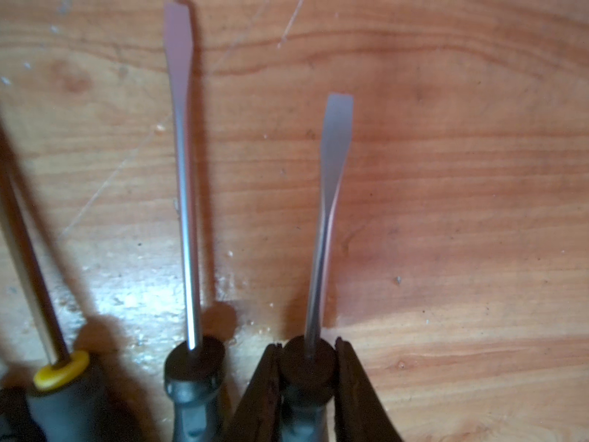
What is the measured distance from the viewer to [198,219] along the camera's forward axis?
8.6 centimetres

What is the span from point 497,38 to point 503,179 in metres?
0.046

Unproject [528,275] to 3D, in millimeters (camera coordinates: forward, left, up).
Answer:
(107, -106, -23)

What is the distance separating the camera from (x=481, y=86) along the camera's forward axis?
0.265 feet

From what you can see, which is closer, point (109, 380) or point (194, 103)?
point (194, 103)

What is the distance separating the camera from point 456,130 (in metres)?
0.085

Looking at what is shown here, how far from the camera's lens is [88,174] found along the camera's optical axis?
0.080m

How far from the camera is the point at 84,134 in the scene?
3.00 inches

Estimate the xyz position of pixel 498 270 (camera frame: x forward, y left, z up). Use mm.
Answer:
(104, -90, -20)

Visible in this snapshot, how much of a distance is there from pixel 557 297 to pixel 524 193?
0.194 feet

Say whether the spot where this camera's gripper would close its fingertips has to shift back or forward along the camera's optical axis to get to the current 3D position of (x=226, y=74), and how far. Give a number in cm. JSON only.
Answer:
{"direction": "back", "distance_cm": 2.2}

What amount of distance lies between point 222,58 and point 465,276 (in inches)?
4.73

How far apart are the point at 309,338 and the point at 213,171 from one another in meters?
0.061

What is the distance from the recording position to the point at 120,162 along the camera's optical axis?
0.079m

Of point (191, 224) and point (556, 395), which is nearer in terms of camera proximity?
point (191, 224)

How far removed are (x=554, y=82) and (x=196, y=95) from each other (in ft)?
0.404

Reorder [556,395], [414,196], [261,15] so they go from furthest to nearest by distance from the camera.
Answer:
[556,395], [414,196], [261,15]

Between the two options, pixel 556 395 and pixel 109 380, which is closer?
pixel 109 380

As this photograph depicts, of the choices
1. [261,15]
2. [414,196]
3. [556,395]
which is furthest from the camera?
[556,395]

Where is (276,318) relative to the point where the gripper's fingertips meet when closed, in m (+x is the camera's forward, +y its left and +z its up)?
(0.006, 0.013, 0.012)

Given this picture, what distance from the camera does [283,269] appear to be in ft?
0.312

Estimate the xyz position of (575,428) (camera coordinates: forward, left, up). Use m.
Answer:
(0.145, -0.175, -0.120)

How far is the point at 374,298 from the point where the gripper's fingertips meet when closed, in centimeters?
3.4

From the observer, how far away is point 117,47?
70mm

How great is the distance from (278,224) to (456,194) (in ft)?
0.227

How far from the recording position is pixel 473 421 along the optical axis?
0.438 feet

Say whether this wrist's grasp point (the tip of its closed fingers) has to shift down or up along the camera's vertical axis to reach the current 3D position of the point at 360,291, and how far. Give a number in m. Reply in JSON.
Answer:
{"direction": "up", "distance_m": 0.022}
